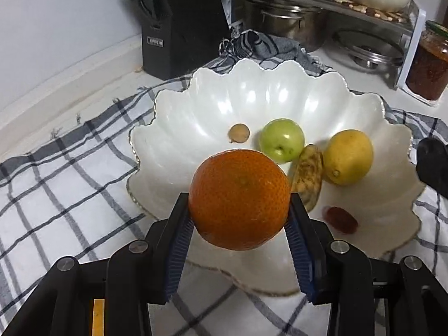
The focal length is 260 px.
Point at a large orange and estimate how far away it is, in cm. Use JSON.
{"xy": [240, 192], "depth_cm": 9.6}
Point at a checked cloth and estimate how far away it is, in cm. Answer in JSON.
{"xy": [49, 203], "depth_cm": 23.4}
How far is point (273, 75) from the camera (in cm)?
32.9
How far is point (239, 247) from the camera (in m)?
0.100
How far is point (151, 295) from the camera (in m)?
0.062
